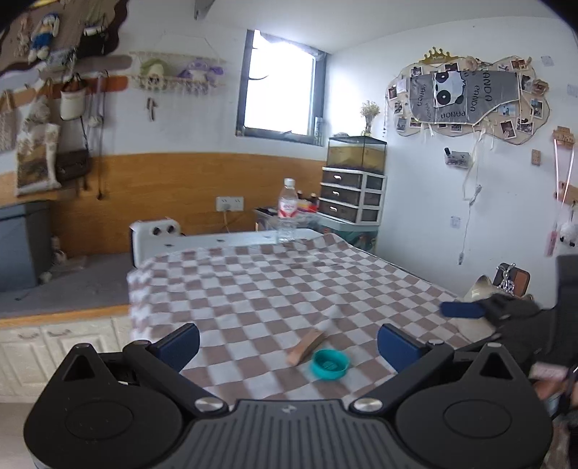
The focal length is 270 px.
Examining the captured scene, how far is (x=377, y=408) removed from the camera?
0.06m

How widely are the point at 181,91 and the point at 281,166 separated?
0.80 m

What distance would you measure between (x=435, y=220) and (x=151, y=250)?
1308mm

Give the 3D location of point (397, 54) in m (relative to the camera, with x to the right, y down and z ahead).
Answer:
(0.630, -1.207, 1.104)

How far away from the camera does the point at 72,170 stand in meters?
0.96

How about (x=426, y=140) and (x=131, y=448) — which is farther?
(x=426, y=140)

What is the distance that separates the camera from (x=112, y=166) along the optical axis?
113.4cm

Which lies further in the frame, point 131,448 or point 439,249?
point 439,249

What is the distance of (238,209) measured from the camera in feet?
5.23

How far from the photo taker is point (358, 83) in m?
1.41

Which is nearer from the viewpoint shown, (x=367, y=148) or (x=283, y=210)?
(x=283, y=210)

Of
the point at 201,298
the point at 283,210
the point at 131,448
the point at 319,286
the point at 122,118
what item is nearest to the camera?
the point at 131,448

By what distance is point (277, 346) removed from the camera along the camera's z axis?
1.269 feet

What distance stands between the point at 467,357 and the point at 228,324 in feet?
1.28

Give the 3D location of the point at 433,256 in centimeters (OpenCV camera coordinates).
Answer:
(71.9, -3.6, 119.9)

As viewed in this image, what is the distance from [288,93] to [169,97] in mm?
830

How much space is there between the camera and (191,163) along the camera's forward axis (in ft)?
4.49

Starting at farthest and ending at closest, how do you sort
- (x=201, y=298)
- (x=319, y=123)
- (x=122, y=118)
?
(x=319, y=123), (x=122, y=118), (x=201, y=298)

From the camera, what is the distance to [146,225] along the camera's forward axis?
3.336 ft

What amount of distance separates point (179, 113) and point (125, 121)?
307 mm

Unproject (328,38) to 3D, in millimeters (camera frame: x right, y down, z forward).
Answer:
(268, -1505, 1319)

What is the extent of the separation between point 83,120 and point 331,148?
1.42m

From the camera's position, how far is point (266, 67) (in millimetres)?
1442
